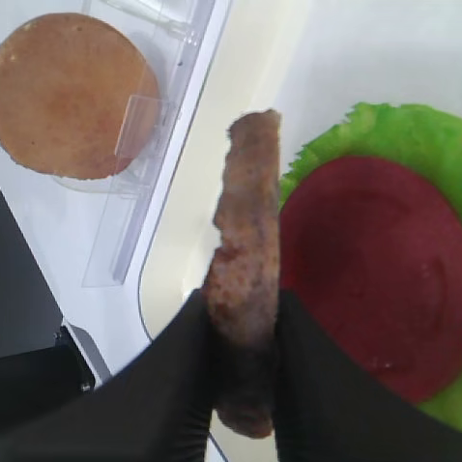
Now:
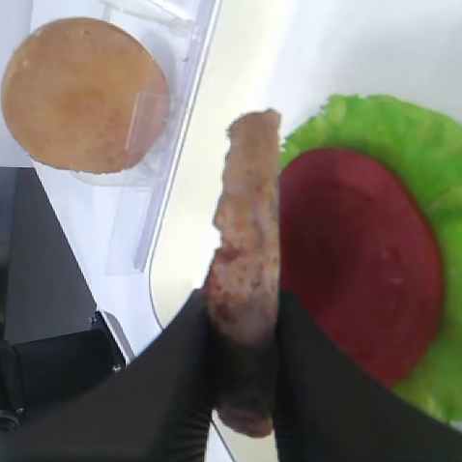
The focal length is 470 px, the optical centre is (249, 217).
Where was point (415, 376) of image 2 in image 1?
[452, 389]
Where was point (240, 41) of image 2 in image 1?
[247, 46]
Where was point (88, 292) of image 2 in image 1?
[54, 306]
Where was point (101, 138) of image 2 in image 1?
[88, 142]
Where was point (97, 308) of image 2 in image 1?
[62, 323]
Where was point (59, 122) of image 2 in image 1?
[45, 123]
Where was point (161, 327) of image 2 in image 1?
[151, 341]
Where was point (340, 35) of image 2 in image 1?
[358, 45]
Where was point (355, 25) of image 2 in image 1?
[374, 35]
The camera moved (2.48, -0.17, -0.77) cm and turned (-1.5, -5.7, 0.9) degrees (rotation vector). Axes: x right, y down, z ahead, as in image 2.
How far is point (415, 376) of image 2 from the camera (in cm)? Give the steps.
Same point in image 1: (452, 389)
Lens distortion: small
Without the rotation = (452, 389) rotated by (1.5, 5.7, -0.9) degrees = (511, 380)
Disparity in x = 511 - 415 = 96 px
Pixels from centre = 511 - 249 = 262 px
Depth = (focal length × move right - pixels from centre × move ahead) / disparity = (470 × 2.48 - 262 × (-0.77)) / 96 = (1165.6 - (-201.74)) / 96 = 1367.34 / 96 = 14.2 cm
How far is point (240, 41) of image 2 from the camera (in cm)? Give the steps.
Same point in image 1: (247, 46)
Lens distortion: small
Without the rotation = (247, 46) rotated by (1.5, 5.7, -0.9) degrees = (291, 31)
Disparity in x = 291 - 240 = 51 px
Pixels from centre = 291 - 249 = 42 px
Depth = (focal length × move right - pixels from centre × move ahead) / disparity = (470 × 2.48 - 42 × (-0.77)) / 51 = (1165.6 - (-32.34)) / 51 = 1197.94 / 51 = 23.5 cm
